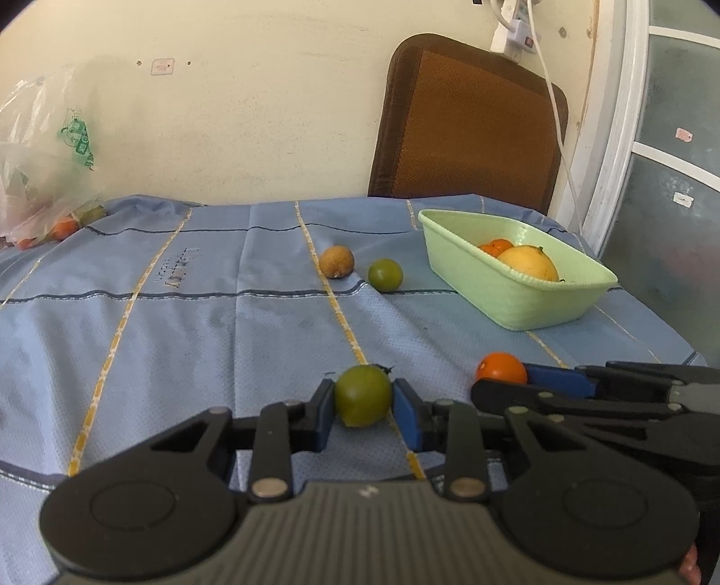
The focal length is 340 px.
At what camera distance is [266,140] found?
1.345ft

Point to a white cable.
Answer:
(555, 113)

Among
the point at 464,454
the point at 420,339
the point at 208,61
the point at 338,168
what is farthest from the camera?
the point at 338,168

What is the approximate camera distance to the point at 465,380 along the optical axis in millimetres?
189

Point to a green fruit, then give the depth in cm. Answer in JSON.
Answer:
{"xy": [362, 395], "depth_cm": 13.4}

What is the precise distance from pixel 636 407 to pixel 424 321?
6.45 inches

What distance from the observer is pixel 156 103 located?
0.323m

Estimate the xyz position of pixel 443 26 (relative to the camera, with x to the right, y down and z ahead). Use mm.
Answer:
(115, -430, 365)

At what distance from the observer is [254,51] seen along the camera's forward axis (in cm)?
32.9

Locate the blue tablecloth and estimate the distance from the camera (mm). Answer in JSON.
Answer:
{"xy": [203, 324], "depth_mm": 201}

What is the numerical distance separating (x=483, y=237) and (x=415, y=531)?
1.233 feet

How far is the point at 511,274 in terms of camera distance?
0.713 ft

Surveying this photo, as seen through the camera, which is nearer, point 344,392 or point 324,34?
point 344,392

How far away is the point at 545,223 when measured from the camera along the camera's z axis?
57.4 centimetres

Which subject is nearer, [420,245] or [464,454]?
[464,454]

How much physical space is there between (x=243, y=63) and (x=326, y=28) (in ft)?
0.404

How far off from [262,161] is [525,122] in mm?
442

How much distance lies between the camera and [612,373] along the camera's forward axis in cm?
14.6

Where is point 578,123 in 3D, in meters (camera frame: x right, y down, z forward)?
(0.440, -0.389, 0.520)

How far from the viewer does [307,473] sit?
129mm
